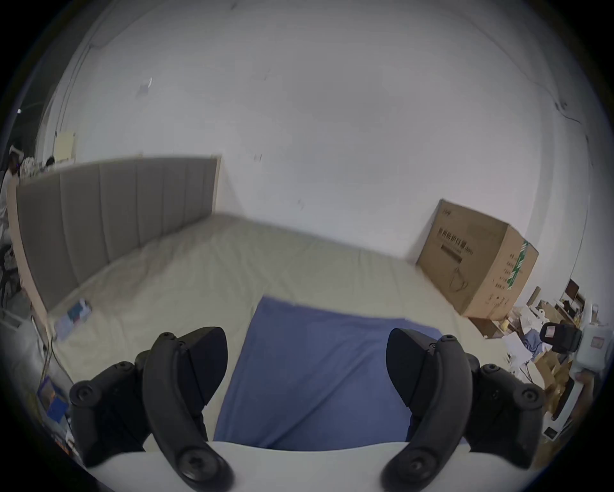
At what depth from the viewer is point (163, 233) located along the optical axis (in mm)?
678

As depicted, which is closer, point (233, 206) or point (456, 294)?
point (456, 294)

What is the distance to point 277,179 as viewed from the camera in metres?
1.08

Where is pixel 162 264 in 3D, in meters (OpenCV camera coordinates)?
(-0.510, 0.063, 0.507)

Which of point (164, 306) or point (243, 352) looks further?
point (164, 306)

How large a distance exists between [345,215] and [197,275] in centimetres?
91.5

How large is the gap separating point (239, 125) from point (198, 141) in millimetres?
333

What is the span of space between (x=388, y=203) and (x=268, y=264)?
0.86 m

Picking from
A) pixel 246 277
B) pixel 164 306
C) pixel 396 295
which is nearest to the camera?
pixel 164 306

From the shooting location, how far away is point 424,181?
1003 mm

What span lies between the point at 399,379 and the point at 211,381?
0.316ft

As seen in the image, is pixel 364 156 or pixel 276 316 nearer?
pixel 276 316

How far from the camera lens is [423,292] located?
0.79m

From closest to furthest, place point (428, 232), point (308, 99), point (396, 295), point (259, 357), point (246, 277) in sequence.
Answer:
point (259, 357), point (246, 277), point (396, 295), point (308, 99), point (428, 232)

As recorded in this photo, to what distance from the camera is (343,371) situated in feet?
1.13

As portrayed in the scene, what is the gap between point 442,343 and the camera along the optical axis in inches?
2.31

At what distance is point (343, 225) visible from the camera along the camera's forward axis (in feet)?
3.83

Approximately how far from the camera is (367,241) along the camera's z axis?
119.8 centimetres

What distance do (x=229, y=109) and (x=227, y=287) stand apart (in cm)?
112.9

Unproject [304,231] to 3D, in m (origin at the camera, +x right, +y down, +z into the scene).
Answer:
(-0.020, -0.101, 1.201)

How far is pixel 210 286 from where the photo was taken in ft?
1.64

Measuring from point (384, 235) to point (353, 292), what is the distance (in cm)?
66.6

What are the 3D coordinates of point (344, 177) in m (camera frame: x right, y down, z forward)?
(0.229, -0.424, 1.052)
